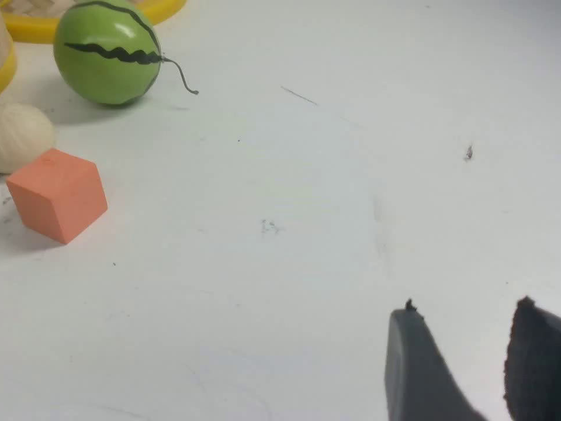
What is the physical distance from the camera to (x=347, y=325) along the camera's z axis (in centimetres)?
25.4

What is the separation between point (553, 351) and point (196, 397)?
168mm

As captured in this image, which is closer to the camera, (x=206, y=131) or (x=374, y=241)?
(x=374, y=241)

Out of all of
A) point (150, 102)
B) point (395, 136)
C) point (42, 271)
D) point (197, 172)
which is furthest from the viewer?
point (150, 102)

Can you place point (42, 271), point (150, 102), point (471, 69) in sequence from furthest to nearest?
point (471, 69), point (150, 102), point (42, 271)

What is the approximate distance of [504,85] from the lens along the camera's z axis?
419 millimetres

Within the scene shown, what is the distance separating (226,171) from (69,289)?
0.404 ft

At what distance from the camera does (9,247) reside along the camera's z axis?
0.295 m

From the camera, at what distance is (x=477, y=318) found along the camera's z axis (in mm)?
257

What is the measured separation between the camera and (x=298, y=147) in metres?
0.362

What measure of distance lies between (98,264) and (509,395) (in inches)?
8.95

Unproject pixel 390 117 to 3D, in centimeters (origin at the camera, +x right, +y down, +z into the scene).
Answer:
(7.9, -6.7, 38.8)

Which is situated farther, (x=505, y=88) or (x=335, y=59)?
(x=335, y=59)

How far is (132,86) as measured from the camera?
0.381 m

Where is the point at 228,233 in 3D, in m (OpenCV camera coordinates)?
(-0.030, 0.013, 0.302)

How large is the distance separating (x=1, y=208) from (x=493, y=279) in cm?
28.4

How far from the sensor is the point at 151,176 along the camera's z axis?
1.117ft

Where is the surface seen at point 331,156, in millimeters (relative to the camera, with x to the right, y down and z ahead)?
(33, -36, 354)

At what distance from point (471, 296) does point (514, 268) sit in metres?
0.032

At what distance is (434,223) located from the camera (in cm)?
30.6

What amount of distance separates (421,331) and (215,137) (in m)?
0.292

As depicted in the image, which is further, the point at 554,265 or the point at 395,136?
the point at 395,136

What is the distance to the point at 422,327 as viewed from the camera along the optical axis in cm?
10.2
